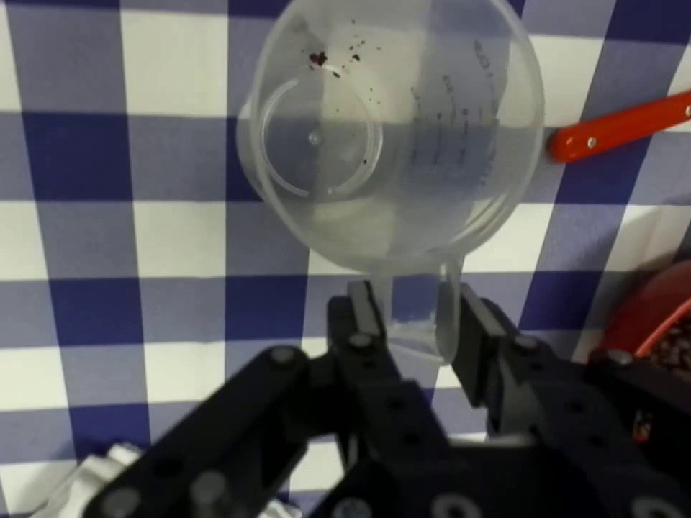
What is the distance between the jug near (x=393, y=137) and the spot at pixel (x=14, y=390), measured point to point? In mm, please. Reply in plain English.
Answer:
distance from the jug near (x=393, y=137) to the spot at pixel (x=14, y=390) is roughly 233 millimeters
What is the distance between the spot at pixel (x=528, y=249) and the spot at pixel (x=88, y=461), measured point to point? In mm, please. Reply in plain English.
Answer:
distance from the spot at pixel (x=528, y=249) to the spot at pixel (x=88, y=461) is roughly 276 millimeters
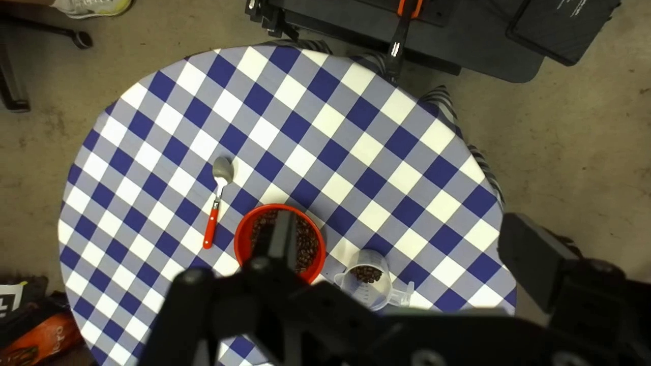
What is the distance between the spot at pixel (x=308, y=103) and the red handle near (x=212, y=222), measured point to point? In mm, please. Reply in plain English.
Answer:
distance from the spot at pixel (x=308, y=103) to the red handle near (x=212, y=222) is roughly 286 millimeters
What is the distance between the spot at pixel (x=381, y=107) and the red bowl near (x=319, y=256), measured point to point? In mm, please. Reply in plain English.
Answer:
distance from the spot at pixel (x=381, y=107) to the red bowl near (x=319, y=256) is roughly 279 millimeters
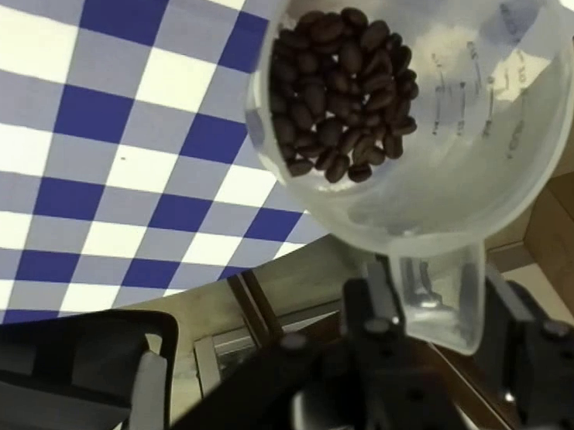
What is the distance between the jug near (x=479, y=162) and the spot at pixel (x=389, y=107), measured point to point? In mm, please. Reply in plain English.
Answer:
distance from the jug near (x=479, y=162) to the spot at pixel (x=389, y=107) is roughly 46 millimeters
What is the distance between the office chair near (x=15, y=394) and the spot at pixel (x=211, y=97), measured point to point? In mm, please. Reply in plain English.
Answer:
distance from the office chair near (x=15, y=394) to the spot at pixel (x=211, y=97) is roughly 573 millimeters
